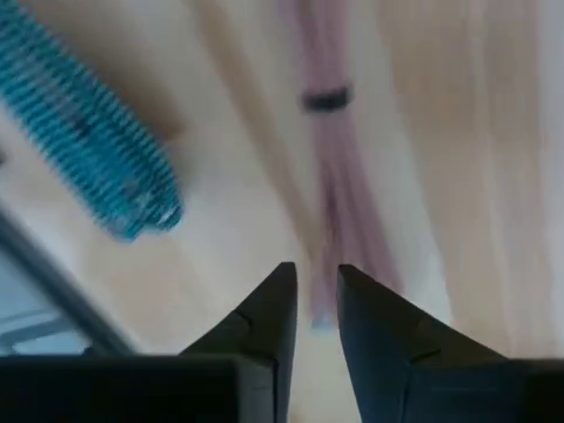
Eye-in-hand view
- How far off is pixel (383, 317) from whoever took this picture?
- Around 7.2 cm.
- Quick one: depth of pixel (450, 301)?
- Around 16.3 cm.
- Judging from the image, how far is pixel (450, 301) from pixel (383, 317)?
- Around 10.7 cm.
